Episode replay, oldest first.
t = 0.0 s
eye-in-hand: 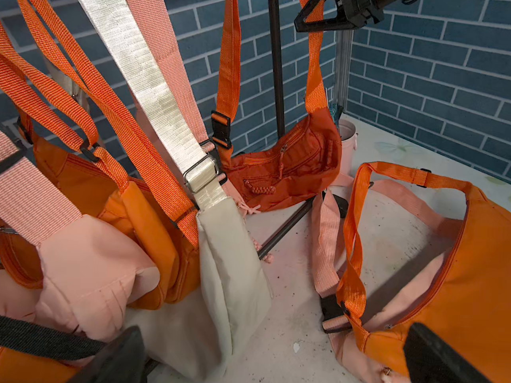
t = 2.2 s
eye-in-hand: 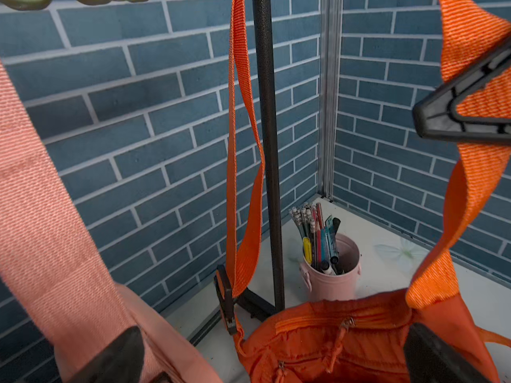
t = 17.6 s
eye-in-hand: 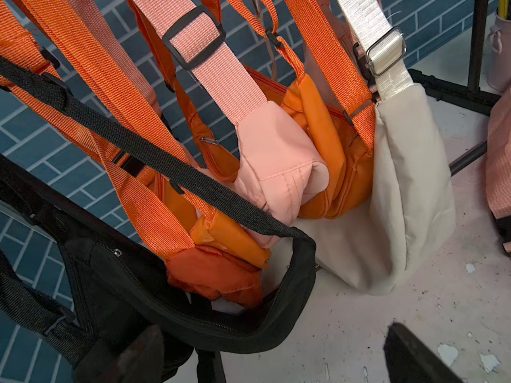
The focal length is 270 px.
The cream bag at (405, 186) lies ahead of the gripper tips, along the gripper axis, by 15.7cm.
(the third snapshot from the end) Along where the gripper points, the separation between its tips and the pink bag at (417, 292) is 18.3cm.
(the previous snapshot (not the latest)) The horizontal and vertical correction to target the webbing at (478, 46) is 8.4cm to the right and 8.4cm up.
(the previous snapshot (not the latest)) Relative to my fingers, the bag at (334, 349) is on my right.
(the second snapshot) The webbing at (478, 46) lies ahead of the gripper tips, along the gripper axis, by 5.9cm.
